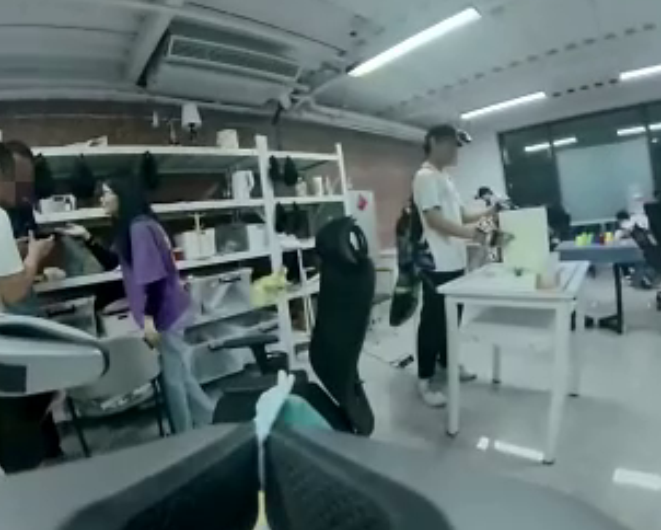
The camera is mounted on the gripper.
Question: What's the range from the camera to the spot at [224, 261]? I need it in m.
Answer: 2.663

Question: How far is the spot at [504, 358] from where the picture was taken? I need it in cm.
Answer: 256.7

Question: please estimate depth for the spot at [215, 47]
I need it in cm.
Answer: 227.2

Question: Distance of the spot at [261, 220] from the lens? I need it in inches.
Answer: 117.4

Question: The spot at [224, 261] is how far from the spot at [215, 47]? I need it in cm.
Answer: 180.7

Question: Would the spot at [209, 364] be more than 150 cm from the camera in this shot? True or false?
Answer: true

